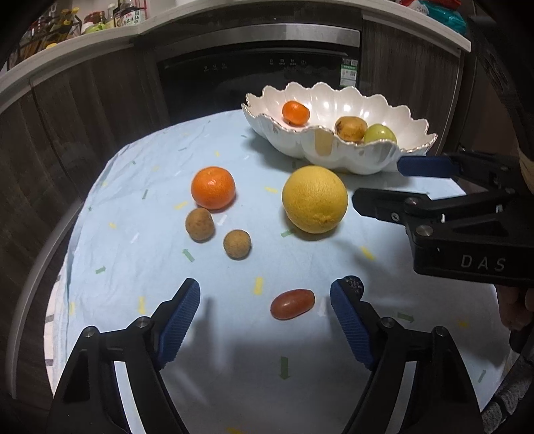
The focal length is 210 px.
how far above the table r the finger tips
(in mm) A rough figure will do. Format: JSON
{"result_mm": 17}
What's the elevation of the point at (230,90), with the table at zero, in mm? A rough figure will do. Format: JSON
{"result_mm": 25}
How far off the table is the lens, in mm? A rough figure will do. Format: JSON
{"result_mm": 139}
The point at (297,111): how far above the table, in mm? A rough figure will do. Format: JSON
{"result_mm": 38}
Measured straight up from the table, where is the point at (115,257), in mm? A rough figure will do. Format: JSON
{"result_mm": 0}
